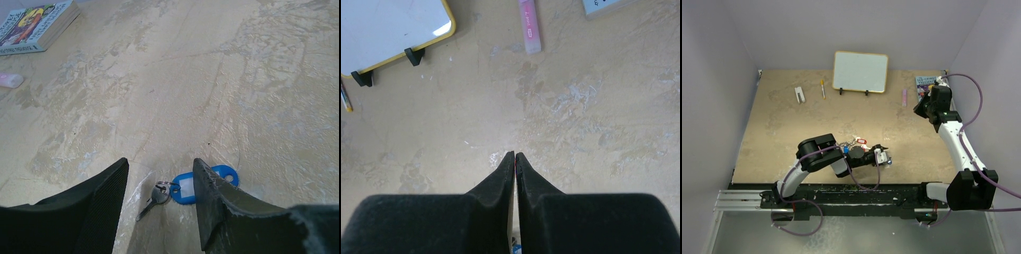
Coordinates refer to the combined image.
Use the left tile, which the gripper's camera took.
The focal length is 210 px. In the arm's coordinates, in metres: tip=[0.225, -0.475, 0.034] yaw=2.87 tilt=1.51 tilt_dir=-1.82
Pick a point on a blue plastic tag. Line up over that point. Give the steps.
Blue plastic tag: pixel (186, 189)
Going straight down, the gripper lands at: (168, 173)
Offset right in the image ≈ 0.015 m
Offset up in the image ≈ -0.017 m
Image right, in the arm's axes = (cos(yaw), sin(yaw)) = (cos(2.87), sin(2.87)) = (-0.963, 0.268)
Image up, in the arm's axes = (-sin(yaw), cos(yaw)) = (-0.268, -0.963)
Move = offset right × image right + offset up × image up = 0.015 × (-0.963, 0.268) + (-0.017) × (-0.268, -0.963) = (-0.010, 0.020) m
New position = tip + move = (0.225, -0.475) + (-0.010, 0.020) = (0.215, -0.455) m
Distance to move = √((-0.010)² + 0.020²) = 0.022 m
Lined up before moving (within 0.02 m)? 0.022 ≥ 0.02, so no
